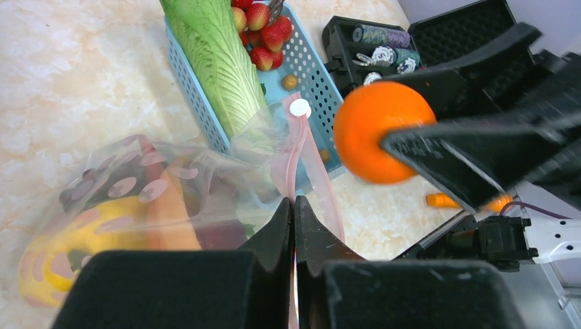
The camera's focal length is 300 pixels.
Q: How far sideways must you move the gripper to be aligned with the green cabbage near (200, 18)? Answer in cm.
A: Something like 11cm left.
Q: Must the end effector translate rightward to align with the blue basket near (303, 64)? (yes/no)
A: Yes
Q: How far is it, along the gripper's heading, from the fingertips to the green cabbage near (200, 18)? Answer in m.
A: Approx. 0.28m.
